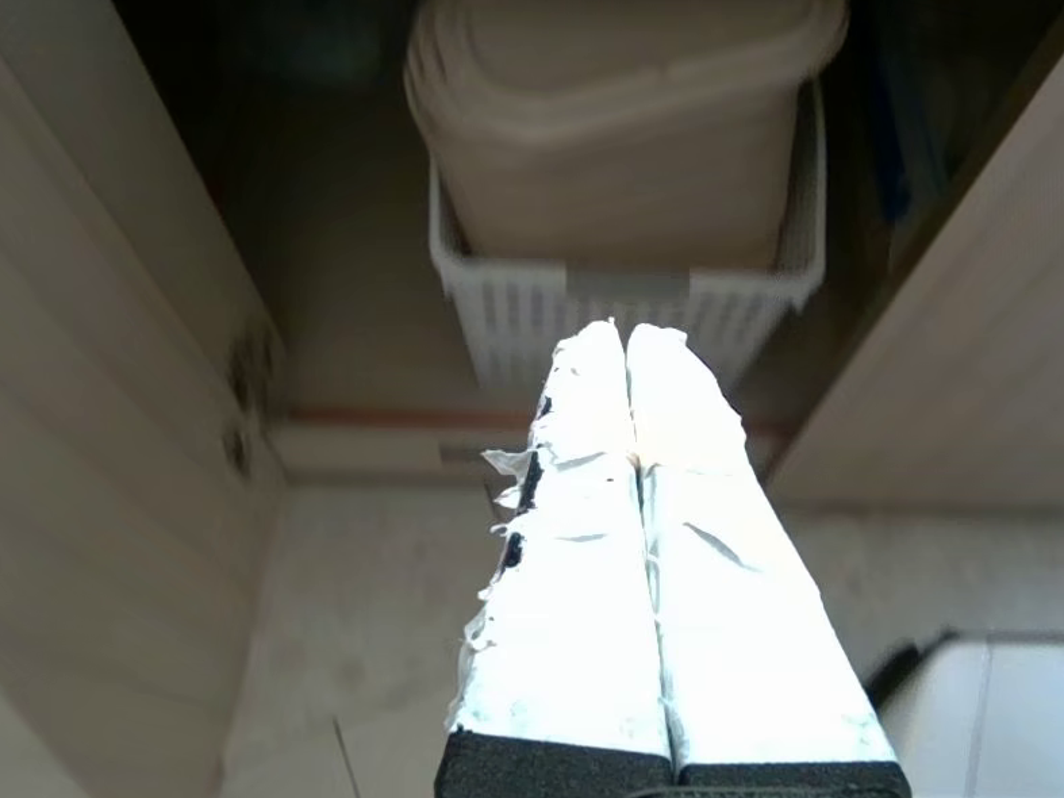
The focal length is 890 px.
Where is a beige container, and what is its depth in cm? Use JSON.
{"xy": [611, 65], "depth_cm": 47.1}
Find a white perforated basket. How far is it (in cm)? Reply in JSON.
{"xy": [527, 302], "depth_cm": 59.7}
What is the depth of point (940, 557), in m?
0.768
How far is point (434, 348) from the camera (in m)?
0.745
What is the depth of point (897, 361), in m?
0.519
